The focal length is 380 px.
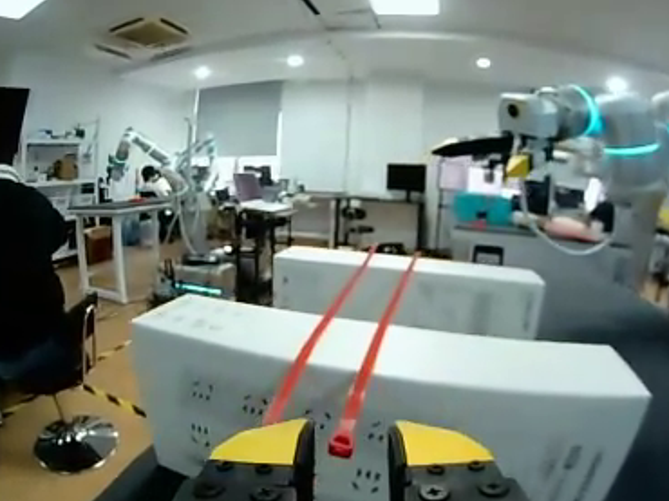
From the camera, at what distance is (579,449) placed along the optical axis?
13.7cm

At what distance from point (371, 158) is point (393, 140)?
1.279ft

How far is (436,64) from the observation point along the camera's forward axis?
13.986 feet

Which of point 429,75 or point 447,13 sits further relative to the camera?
point 429,75

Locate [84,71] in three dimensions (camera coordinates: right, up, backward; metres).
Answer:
(-3.286, 2.329, -3.800)

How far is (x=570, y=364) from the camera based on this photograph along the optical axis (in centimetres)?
16.0

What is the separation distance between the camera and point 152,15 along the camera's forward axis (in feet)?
9.560

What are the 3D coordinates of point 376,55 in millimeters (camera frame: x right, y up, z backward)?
(481, 2349, -4158)

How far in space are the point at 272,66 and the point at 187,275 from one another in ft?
10.821

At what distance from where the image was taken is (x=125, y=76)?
4404mm

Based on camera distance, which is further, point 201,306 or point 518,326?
point 518,326

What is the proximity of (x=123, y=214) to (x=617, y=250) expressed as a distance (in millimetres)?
3202

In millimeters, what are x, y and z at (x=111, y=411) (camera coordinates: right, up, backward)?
(-992, -694, -1369)

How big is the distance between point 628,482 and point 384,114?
525.3 cm

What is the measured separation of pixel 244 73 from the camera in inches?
191.78

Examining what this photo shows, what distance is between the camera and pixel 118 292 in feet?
8.746

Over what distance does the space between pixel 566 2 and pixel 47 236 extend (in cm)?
380.3

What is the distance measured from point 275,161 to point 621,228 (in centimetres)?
449.9

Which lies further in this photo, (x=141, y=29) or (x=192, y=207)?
(x=141, y=29)

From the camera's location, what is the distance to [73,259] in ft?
12.590

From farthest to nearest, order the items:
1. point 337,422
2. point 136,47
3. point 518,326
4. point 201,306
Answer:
point 136,47
point 518,326
point 201,306
point 337,422

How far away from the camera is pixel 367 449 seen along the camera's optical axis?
0.167 metres

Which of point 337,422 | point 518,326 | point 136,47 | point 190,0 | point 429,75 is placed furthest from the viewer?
point 429,75
